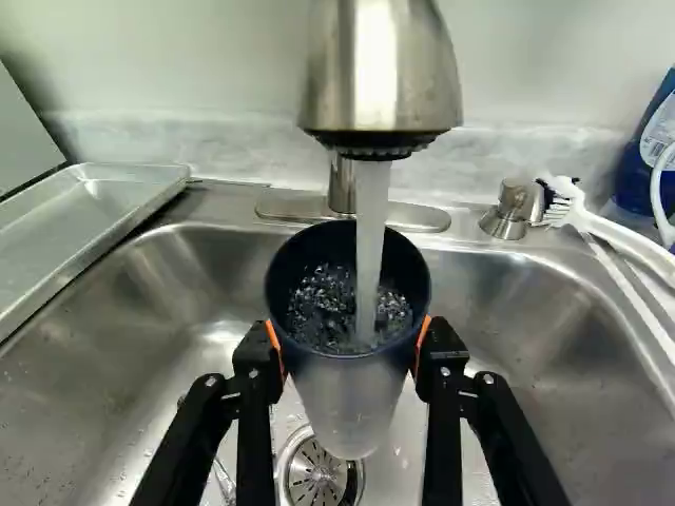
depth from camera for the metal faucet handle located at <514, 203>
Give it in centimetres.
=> Looks like 28 centimetres.
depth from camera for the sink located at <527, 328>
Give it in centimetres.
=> Looks like 32 centimetres.
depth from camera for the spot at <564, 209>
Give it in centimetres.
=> Looks like 29 centimetres.
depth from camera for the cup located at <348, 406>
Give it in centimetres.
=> Looks like 11 centimetres.
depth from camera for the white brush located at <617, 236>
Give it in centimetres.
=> Looks like 27 centimetres.
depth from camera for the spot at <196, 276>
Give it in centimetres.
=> Looks like 37 centimetres.
